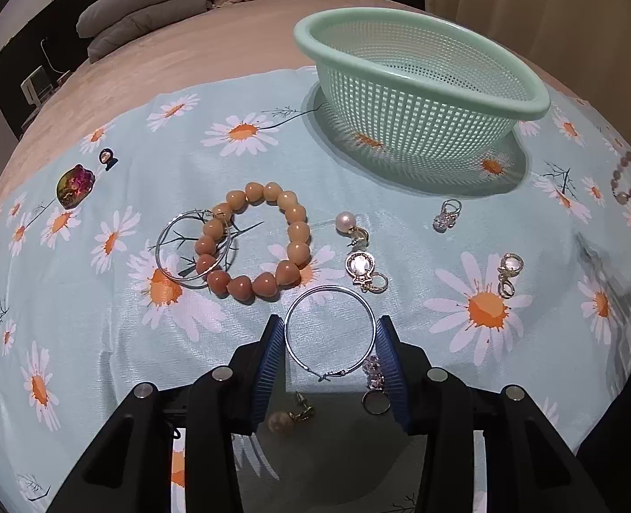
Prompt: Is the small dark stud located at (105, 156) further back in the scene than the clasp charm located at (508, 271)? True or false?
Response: true

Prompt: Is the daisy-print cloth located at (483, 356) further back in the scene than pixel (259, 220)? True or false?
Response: false

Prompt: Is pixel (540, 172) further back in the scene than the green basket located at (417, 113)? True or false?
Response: true

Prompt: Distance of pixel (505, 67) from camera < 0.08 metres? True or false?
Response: false

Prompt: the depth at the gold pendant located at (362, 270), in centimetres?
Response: Somewhere near 13.9 centimetres.

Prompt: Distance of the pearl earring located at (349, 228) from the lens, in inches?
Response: Looks like 5.9 inches.

